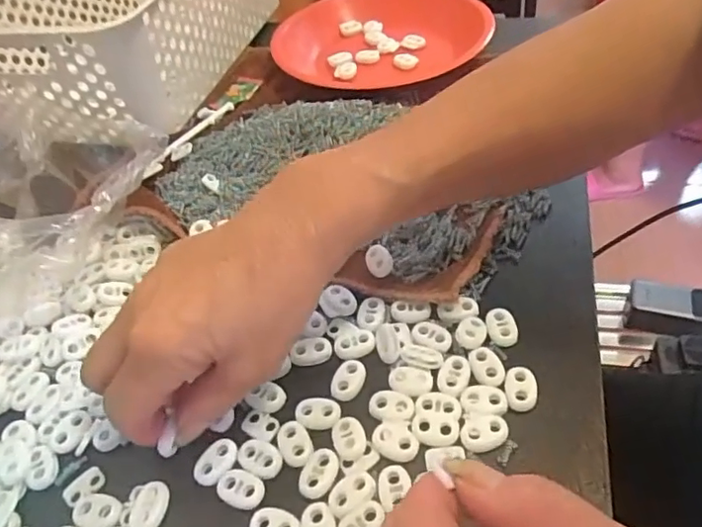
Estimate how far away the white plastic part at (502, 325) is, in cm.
30.8
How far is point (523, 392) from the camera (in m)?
0.28
